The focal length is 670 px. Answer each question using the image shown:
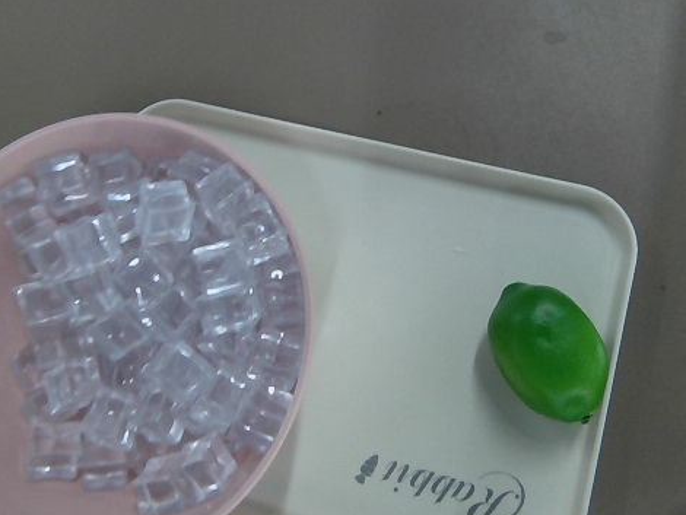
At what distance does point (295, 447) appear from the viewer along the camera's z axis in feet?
1.236

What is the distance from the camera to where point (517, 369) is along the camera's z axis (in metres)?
0.327

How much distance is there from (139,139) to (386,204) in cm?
14.0

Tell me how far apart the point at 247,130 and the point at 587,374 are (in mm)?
237

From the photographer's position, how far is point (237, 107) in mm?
418

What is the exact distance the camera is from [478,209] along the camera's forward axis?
1.246 ft

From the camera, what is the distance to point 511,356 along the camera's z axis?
0.328m

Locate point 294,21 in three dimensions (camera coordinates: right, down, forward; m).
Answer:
(-0.031, -0.149, 0.421)

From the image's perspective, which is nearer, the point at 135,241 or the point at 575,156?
the point at 135,241

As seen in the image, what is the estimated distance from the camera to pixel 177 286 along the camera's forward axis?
0.330 meters

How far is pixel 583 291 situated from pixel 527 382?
71mm

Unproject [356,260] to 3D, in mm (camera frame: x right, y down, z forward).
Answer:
(8, 2, 388)

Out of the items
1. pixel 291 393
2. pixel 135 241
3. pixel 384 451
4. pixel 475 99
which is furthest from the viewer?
pixel 475 99

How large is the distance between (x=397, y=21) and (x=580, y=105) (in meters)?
0.122

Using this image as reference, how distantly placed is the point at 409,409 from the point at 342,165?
0.474 feet

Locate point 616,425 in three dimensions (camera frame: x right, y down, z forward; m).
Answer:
(0.143, 0.088, 0.352)

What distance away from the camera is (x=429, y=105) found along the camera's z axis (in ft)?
1.303

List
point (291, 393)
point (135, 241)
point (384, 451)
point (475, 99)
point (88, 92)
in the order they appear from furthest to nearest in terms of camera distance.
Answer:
1. point (88, 92)
2. point (475, 99)
3. point (384, 451)
4. point (135, 241)
5. point (291, 393)

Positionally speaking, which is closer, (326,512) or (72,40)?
(326,512)

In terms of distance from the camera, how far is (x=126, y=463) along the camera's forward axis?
34.5cm

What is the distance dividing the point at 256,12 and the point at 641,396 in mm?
321

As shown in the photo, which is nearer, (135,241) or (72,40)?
(135,241)

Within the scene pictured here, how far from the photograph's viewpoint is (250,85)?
1.373 feet
